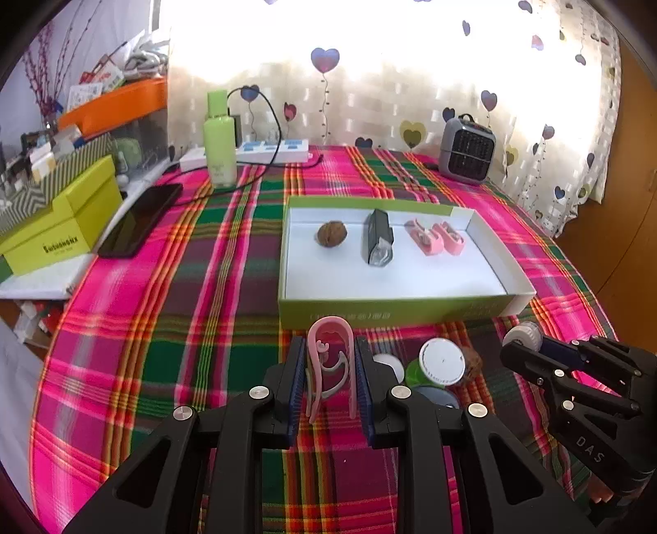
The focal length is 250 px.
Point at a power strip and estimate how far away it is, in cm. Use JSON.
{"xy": [268, 149], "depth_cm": 41.5}
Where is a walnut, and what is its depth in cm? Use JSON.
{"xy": [331, 233], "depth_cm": 24.4}
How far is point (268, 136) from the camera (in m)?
0.522
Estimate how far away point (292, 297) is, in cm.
21.1
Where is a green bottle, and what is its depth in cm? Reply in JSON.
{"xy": [220, 139], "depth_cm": 29.7}
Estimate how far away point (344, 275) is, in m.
0.234
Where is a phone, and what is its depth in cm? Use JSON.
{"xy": [140, 219], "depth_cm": 26.7}
